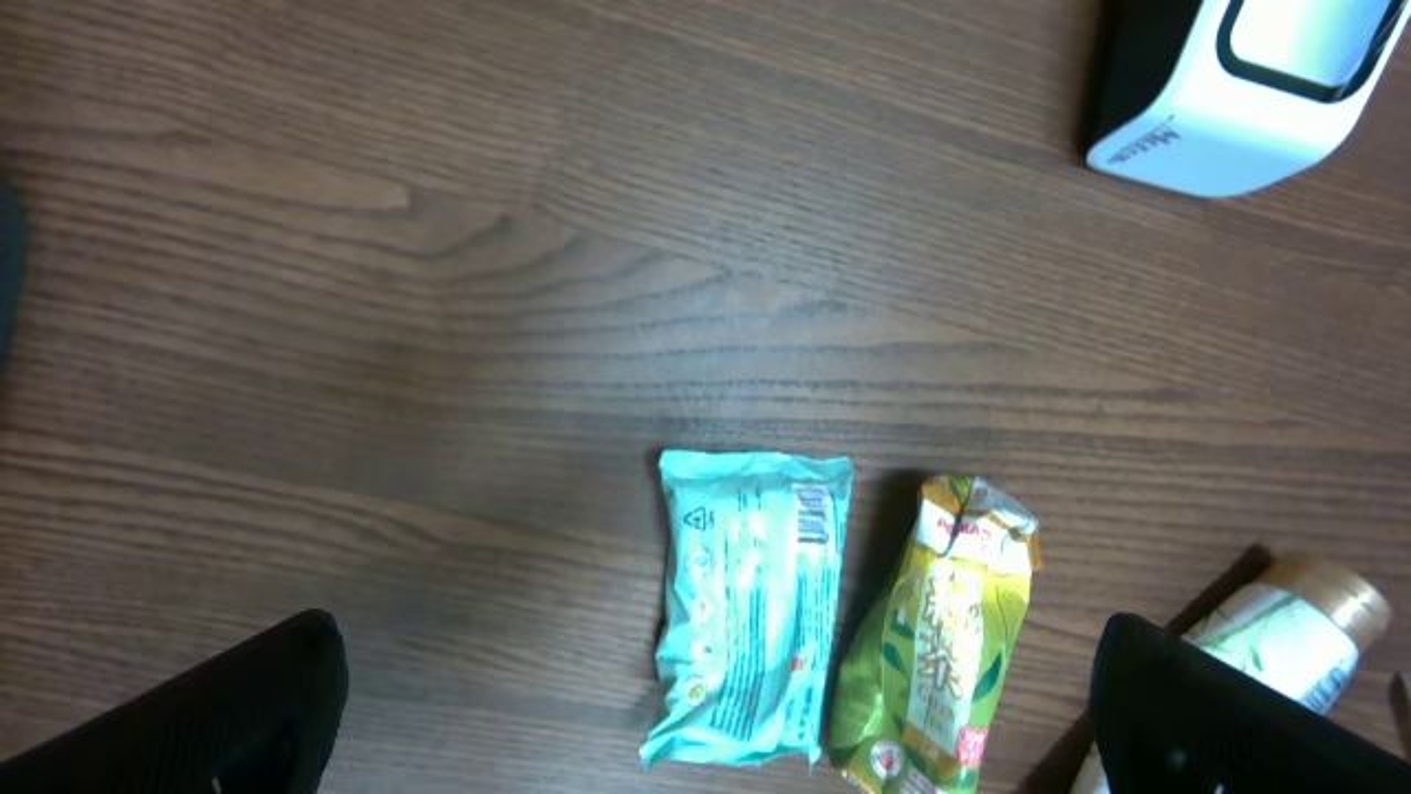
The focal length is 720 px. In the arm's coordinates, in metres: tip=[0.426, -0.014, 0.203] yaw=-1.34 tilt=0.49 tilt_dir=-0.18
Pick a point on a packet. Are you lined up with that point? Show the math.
Packet: pixel (757, 503)
Spot straight below the gripper: (605, 473)
Offset right in the image ~ 0.059 m
Offset up in the image ~ -0.011 m
Image right, in the arm's axes = (cos(yaw), sin(yaw)) = (cos(-1.34), sin(-1.34)) = (0.229, -0.973)
Image up, in the arm's axes = (-sin(yaw), cos(yaw)) = (0.973, 0.229)
Move = offset right * image right + offset up * image up = 0.059 * (0.229, -0.973) + (-0.011) * (0.973, 0.229) = (0.003, -0.060) m
New position = tip + move = (0.426, -0.014) + (0.003, -0.060) = (0.429, -0.074) m
Distance to move = sqrt(0.003**2 + (-0.060)**2) = 0.060 m
Lined up (within 0.02 m)? 0.060 >= 0.02, so no
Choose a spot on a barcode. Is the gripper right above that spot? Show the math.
Barcode: pixel (816, 499)
Spot straight below the gripper: (605, 473)
Offset right in the image ~ 0.085 m
Offset up in the image ~ -0.010 m
Image right, in the arm's axes = (cos(yaw), sin(yaw)) = (cos(-1.34), sin(-1.34)) = (0.229, -0.973)
Image up, in the arm's axes = (-sin(yaw), cos(yaw)) = (0.973, 0.229)
Move = offset right * image right + offset up * image up = 0.085 * (0.229, -0.973) + (-0.010) * (0.973, 0.229) = (0.010, -0.085) m
New position = tip + move = (0.426, -0.014) + (0.010, -0.085) = (0.436, -0.099) m
Distance to move = sqrt(0.010**2 + (-0.085)**2) = 0.086 m
Lined up (within 0.02 m)? 0.086 >= 0.02, so no
